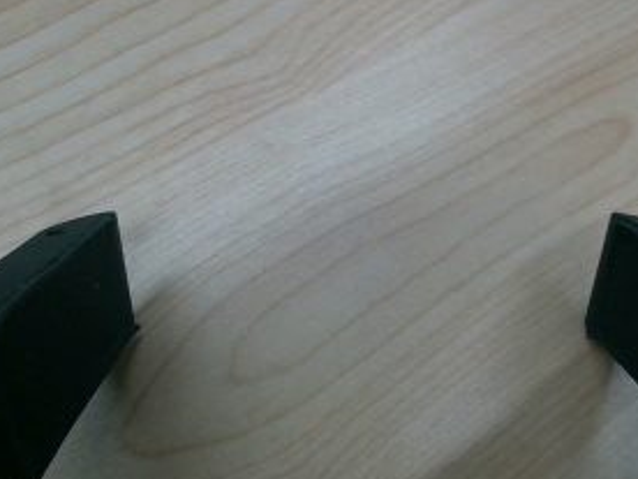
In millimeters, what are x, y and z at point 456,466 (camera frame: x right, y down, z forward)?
(24, 40, 86)

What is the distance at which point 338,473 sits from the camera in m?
0.086

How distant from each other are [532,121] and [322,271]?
2.40 inches

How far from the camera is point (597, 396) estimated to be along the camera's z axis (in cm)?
9.1

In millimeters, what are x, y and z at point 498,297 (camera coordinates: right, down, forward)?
(36, 12, 99)

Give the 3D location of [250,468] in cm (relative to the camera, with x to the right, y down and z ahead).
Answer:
(-1.2, 4.0, 8.7)

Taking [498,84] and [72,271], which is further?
[498,84]

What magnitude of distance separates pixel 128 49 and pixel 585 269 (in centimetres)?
11.6

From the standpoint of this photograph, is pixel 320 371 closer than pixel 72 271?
No

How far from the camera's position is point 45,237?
3.05 inches

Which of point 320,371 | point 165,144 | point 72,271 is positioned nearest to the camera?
point 72,271

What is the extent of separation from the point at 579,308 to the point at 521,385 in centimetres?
2.0

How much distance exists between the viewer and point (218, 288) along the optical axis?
100mm

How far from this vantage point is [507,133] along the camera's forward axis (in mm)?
114

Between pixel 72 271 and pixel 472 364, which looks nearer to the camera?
pixel 72 271

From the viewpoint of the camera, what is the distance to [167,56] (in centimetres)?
12.4

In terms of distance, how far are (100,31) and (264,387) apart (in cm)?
9.7

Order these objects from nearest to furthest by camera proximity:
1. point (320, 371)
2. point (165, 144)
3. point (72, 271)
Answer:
point (72, 271) < point (320, 371) < point (165, 144)

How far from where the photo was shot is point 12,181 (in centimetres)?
11.0

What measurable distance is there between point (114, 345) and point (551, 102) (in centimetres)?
10.7

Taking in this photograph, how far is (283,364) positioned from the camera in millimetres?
94

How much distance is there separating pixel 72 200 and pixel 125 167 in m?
0.013

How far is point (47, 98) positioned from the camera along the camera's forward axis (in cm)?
11.9
